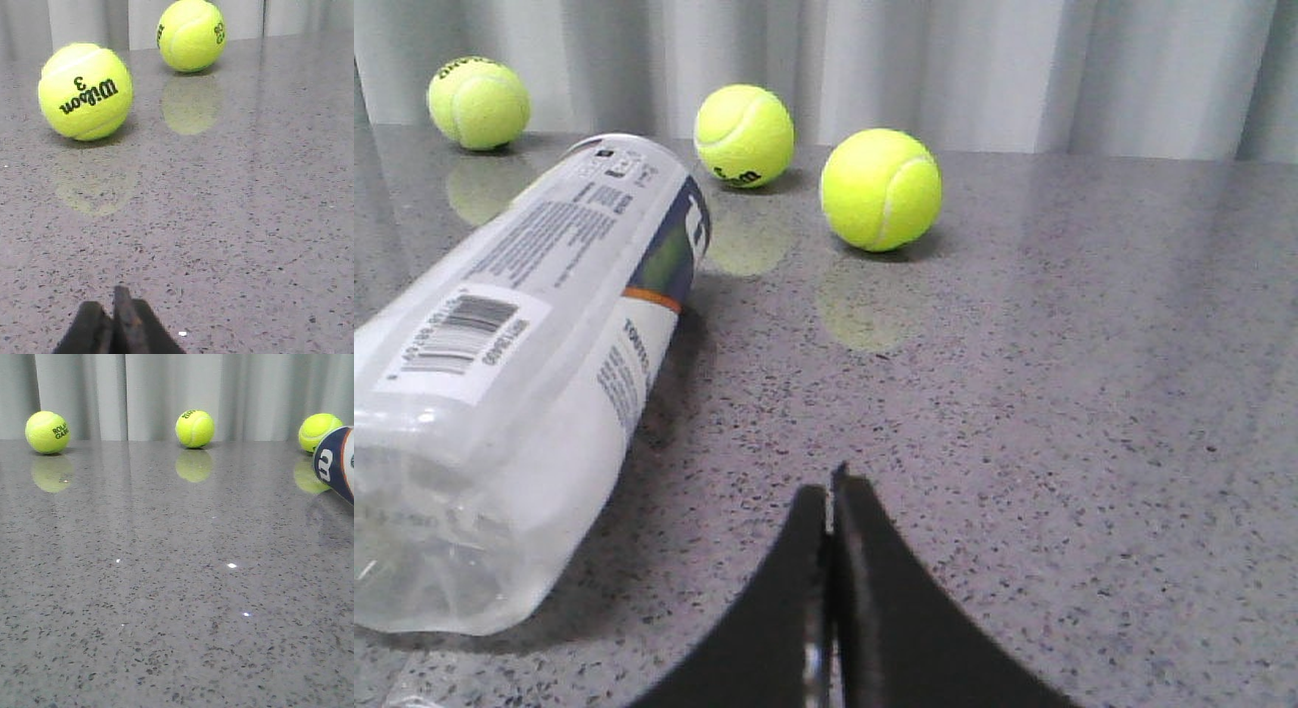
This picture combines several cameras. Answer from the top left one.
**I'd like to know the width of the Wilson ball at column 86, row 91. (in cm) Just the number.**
6.5

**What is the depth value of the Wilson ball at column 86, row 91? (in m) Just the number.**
0.331

